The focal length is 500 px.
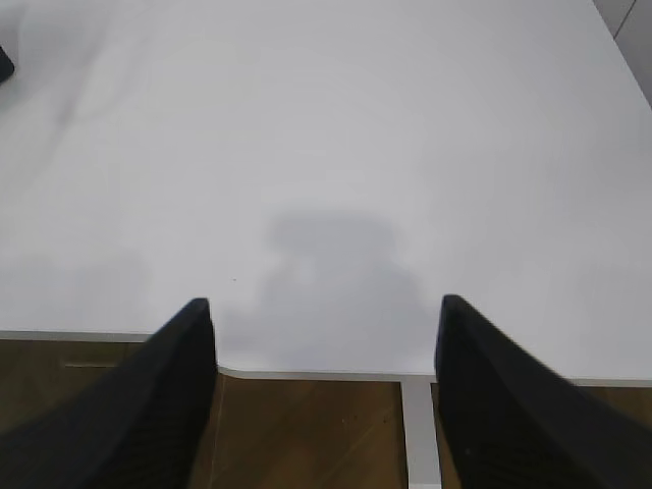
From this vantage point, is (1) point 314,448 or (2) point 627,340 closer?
(2) point 627,340

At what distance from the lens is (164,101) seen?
0.472m

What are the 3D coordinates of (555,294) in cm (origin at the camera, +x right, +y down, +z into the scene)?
(17.3, 5.3, 38.3)

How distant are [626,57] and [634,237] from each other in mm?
275

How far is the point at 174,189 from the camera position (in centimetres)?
41.8

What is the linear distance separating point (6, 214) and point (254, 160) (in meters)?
0.198

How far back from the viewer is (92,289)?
0.366 metres

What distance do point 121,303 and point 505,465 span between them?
13.04 inches

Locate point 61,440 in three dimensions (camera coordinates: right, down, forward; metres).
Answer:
(-0.035, 0.028, 0.066)

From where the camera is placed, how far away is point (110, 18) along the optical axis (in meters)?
0.533

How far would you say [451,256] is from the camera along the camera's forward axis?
397 mm

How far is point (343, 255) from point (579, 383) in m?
0.189

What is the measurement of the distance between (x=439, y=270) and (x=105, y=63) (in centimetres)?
37.7

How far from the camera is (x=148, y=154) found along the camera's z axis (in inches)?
17.20

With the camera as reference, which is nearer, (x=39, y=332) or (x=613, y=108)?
(x=39, y=332)

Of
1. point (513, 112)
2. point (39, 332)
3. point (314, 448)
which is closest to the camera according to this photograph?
point (39, 332)

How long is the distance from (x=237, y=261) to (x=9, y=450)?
1.059 feet

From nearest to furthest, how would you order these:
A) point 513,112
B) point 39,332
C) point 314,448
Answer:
point 39,332 < point 513,112 < point 314,448

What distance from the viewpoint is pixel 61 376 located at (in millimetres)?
1016

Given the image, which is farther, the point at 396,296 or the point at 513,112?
the point at 513,112

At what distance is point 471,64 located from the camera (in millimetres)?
525

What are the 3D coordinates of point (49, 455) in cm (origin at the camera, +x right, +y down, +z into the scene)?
(-3.5, 2.8, 6.2)

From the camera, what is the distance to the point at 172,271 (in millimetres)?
377
